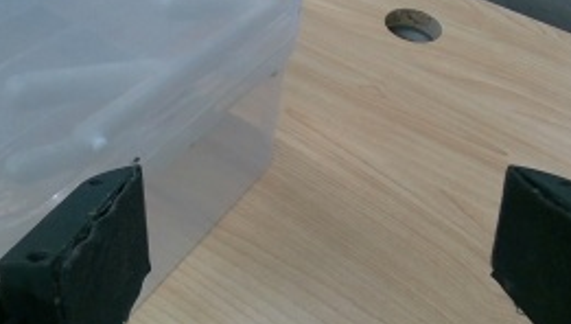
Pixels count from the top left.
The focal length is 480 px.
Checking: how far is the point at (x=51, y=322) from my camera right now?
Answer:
65 mm
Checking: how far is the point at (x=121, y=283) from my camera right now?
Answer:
84 mm
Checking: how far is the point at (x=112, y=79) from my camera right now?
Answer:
149 mm
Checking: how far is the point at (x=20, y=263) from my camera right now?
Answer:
63 mm
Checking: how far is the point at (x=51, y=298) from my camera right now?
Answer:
64 mm
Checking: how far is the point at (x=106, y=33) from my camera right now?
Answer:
141 mm
